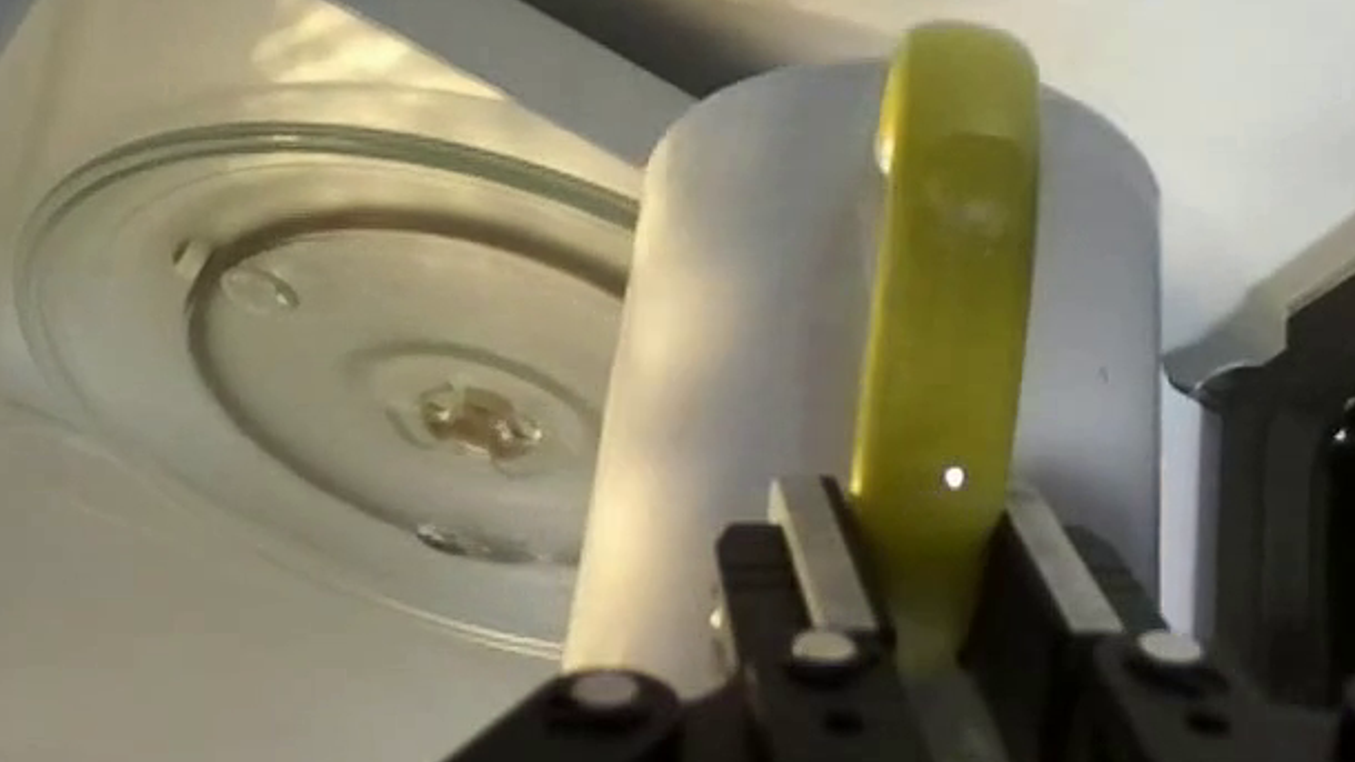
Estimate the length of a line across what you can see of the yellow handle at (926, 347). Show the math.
Actual span ~ 1.6 cm
Edge pixels: (867, 342), (1022, 355)
Span in pixels = sqrt((1022 - 867)**2 + (355 - 342)**2) = 156 px
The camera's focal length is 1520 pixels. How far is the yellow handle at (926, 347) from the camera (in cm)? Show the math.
Distance from the camera = focal length * actual span / span in pixels = 1520 * 1.6 / 156 = 15.6 cm
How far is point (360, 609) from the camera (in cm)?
55.6
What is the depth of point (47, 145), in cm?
37.1
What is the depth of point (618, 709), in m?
0.119
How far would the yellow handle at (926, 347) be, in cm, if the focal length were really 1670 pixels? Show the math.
Distance from the camera = focal length * actual span / span in pixels = 1670 * 1.6 / 156 = 17.1 cm
